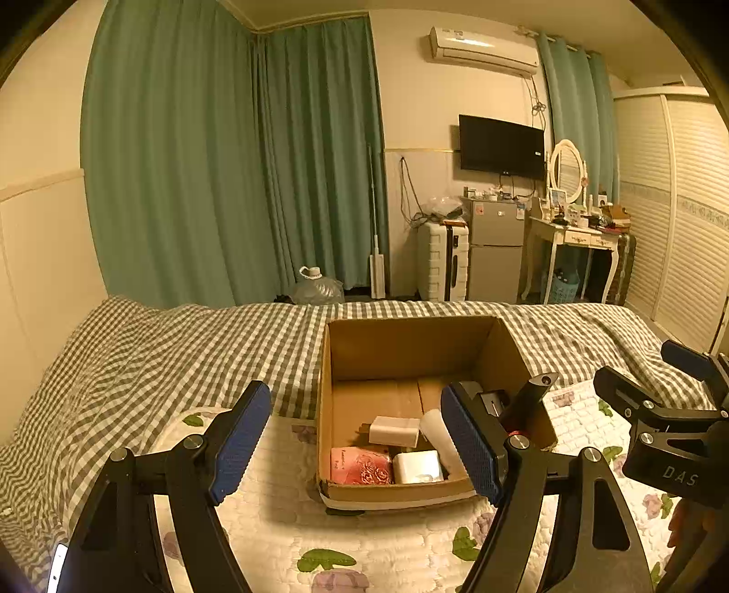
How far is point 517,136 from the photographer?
1.542 meters

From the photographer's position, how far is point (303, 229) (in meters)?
2.156

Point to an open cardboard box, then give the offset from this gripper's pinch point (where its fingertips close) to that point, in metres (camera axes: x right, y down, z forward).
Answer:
(410, 351), offset (0.073, 0.016, 0.219)

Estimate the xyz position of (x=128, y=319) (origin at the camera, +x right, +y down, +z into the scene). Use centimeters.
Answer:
(-63.3, 1.9, 60.3)

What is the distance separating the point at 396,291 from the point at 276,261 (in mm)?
1021

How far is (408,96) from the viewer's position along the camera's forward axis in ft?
5.264

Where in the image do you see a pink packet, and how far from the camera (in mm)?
[360, 465], 273 mm

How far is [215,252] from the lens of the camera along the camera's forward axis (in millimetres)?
1333

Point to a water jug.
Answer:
[317, 288]

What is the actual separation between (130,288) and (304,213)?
1545mm

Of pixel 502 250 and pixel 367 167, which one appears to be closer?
pixel 502 250

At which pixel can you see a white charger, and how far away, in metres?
(394,431), 0.280 metres

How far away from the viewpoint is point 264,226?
2017mm

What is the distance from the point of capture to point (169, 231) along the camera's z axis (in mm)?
985

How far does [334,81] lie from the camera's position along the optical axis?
5.333 feet

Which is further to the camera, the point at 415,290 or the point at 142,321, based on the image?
the point at 415,290

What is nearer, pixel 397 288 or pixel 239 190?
pixel 239 190

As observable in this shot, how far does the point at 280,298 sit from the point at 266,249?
1.343ft

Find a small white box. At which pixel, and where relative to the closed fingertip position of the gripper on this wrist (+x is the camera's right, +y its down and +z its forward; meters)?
(417,466), offset (0.067, 0.126, 0.125)

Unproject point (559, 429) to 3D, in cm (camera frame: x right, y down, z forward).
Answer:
(27.9, 15.8, 28.1)

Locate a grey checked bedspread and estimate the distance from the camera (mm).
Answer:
(160, 347), 451 mm

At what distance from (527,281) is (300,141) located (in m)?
2.113

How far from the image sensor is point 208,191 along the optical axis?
48.24 inches
